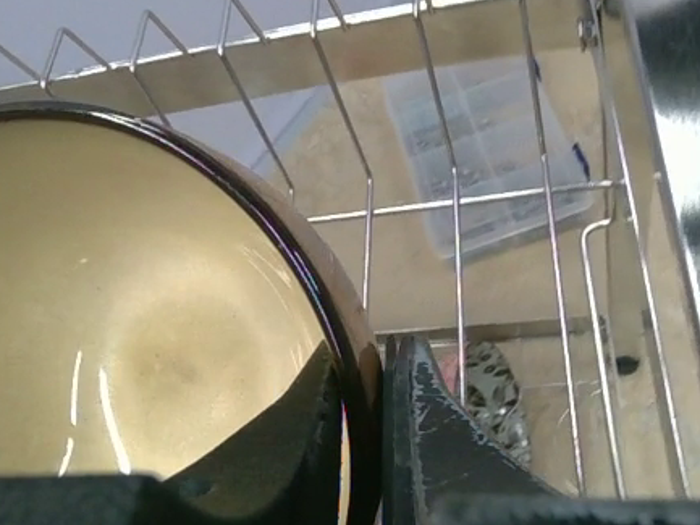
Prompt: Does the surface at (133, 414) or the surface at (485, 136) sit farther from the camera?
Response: surface at (485, 136)

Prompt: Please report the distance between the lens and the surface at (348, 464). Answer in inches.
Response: 4.6

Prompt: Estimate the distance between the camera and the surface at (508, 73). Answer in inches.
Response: 24.0

